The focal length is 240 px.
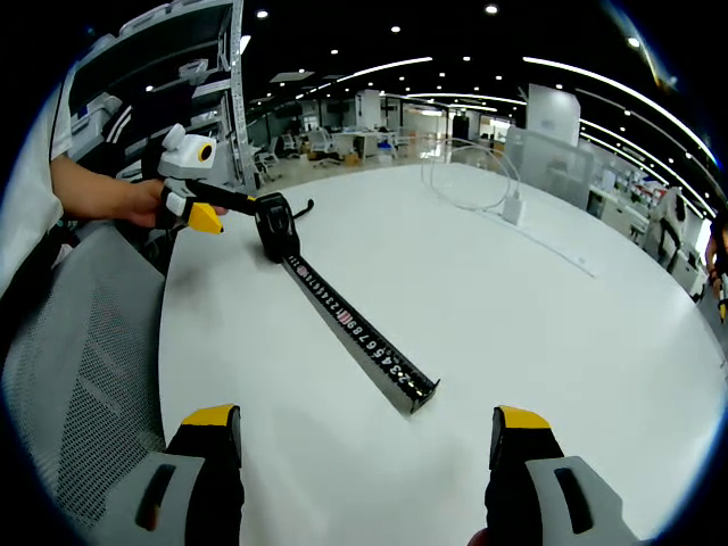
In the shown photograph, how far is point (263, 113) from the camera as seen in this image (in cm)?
389.8

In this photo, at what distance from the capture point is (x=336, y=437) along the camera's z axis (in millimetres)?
140

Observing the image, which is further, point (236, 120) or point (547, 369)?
point (236, 120)

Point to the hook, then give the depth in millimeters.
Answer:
(421, 396), 149 millimeters

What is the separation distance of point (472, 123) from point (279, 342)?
20.583 ft

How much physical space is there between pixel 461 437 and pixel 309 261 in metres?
0.259

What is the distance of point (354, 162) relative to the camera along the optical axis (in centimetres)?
390.8

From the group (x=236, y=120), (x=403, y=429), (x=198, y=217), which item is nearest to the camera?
(x=403, y=429)

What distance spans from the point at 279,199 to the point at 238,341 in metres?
0.187

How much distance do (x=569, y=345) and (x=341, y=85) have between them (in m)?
6.306

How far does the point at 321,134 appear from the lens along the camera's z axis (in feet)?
13.696

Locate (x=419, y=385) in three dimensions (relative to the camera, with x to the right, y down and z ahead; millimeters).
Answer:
(36, 66, 156)

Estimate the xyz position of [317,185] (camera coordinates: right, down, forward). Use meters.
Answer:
(-0.133, -0.276, 0.589)

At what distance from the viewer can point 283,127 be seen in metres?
4.301

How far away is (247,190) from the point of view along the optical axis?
0.973 m

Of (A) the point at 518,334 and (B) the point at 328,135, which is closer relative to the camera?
(A) the point at 518,334

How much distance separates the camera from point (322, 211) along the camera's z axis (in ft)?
1.432

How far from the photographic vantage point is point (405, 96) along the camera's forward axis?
4.275 m
